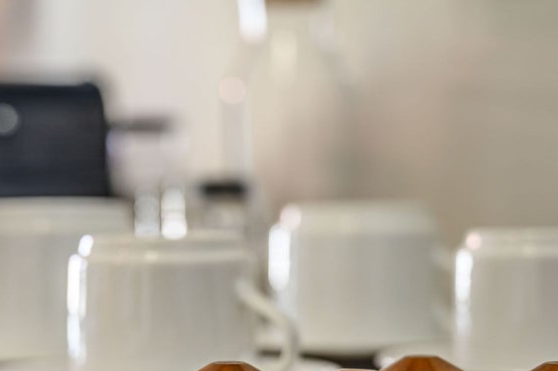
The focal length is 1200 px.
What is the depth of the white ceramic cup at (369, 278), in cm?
80.9
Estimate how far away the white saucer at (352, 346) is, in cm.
79.2
